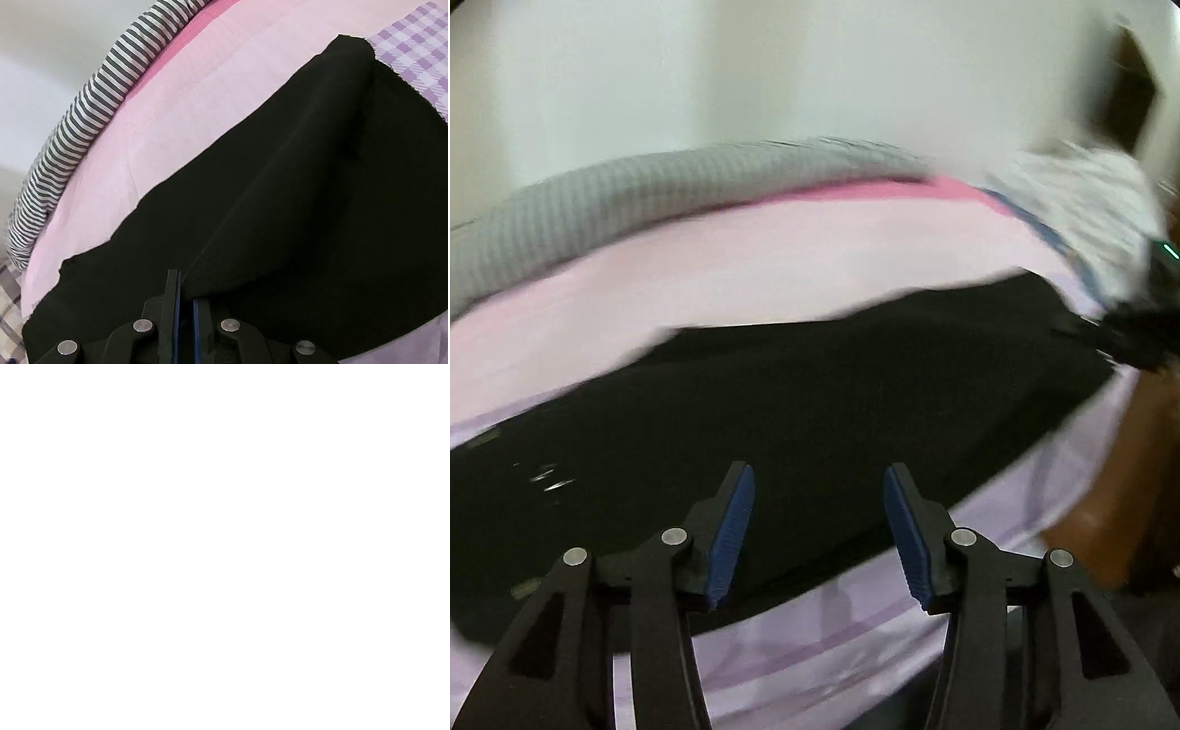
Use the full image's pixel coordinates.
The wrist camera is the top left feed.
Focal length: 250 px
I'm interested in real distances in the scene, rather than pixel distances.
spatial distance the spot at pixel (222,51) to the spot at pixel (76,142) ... 13.3 in.
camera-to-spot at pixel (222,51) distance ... 11.8 in.
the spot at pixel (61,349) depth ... 1.9 in.
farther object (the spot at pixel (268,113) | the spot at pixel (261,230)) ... The spot at pixel (268,113).
